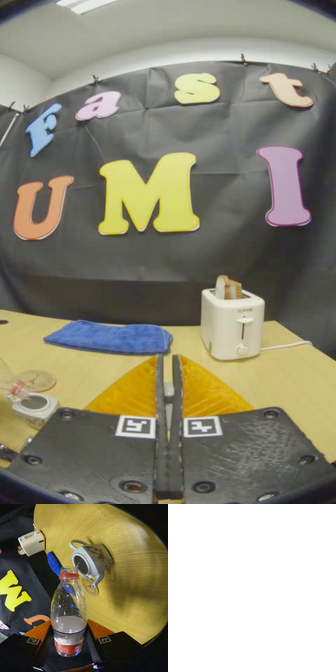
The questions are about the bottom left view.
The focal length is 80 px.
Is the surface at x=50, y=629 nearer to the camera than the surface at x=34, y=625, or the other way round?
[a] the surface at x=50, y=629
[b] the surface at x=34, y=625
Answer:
a
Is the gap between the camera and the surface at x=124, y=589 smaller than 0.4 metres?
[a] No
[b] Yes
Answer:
b
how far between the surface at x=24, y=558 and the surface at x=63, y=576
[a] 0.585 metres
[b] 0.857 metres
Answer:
a
